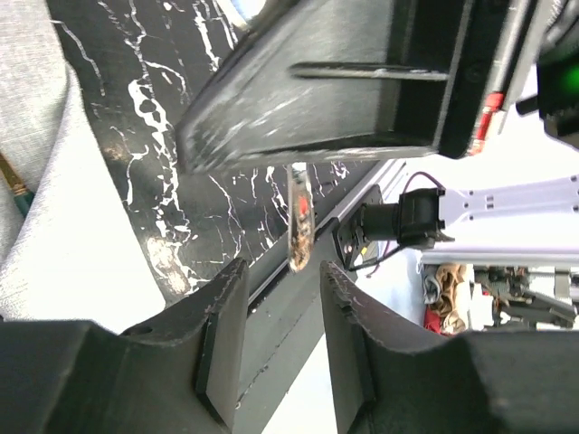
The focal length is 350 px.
Which is the more distant of pixel (x=239, y=275) and pixel (x=346, y=311)?
Answer: pixel (x=239, y=275)
Which is the more distant of pixel (x=157, y=89) and pixel (x=316, y=89)?
Answer: pixel (x=157, y=89)
Which is the more distant of pixel (x=306, y=302) and pixel (x=441, y=266)?
Answer: pixel (x=441, y=266)
Let me know the depth of pixel (x=204, y=90).
Answer: 8.7 cm
what is distance between pixel (x=316, y=89) and pixel (x=306, y=302)
Answer: 39.4 cm
